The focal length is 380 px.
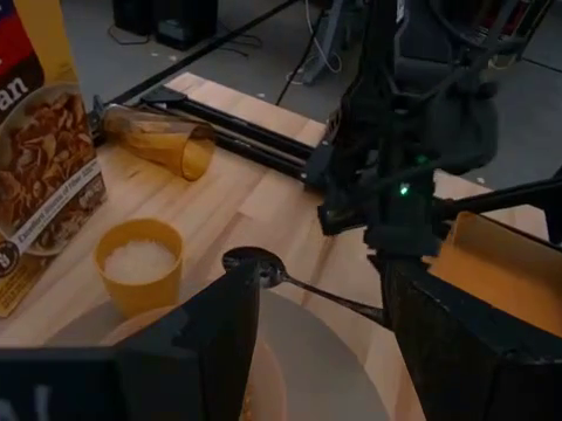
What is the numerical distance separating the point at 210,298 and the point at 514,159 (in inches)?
111.14

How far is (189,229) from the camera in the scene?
514 mm

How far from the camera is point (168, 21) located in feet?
8.356

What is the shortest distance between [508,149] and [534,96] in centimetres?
113.7

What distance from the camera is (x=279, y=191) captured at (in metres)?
0.597

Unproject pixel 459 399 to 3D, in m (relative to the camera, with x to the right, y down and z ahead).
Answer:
(0.033, 0.035, 0.068)

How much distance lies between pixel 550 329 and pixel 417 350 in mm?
537

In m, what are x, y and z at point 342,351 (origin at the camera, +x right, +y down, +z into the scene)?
(0.070, 0.160, 0.424)

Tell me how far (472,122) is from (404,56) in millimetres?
110

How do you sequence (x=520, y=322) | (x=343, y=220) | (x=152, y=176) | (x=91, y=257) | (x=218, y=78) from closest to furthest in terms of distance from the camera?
(x=520, y=322) → (x=343, y=220) → (x=91, y=257) → (x=152, y=176) → (x=218, y=78)

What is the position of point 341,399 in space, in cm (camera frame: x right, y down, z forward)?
(6.2, 19.6, 38.7)

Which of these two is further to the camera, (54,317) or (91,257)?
(91,257)

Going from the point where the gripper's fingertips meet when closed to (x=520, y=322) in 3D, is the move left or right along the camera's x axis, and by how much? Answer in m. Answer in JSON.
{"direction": "right", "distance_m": 0.030}

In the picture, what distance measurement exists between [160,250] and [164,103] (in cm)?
38.3

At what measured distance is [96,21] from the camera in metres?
2.670

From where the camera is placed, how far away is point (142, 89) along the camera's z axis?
2216mm

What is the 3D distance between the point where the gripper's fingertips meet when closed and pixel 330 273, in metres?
0.401

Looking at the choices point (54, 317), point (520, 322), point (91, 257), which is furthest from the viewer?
point (91, 257)

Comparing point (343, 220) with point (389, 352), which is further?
point (389, 352)

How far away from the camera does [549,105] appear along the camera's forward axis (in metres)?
3.129

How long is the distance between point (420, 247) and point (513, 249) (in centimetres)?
33.4

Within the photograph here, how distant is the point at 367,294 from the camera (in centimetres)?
48.6

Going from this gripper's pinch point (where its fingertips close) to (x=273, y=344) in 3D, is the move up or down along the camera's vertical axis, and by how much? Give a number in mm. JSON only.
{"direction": "down", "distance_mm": 128}

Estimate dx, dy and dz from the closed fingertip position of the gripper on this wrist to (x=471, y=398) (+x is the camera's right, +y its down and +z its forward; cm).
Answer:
(1.9, 1.3, -4.5)

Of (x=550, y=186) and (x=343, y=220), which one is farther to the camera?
(x=550, y=186)

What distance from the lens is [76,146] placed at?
1.457 feet

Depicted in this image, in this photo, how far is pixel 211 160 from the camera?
2.033 ft
